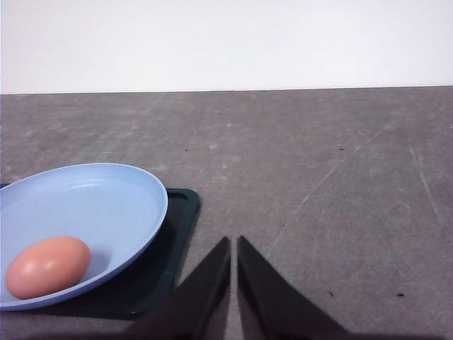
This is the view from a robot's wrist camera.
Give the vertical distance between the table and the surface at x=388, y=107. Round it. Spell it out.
zero centimetres

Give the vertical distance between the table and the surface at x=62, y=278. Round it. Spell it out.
four centimetres

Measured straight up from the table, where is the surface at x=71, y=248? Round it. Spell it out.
four centimetres

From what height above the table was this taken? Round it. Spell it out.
twenty-two centimetres

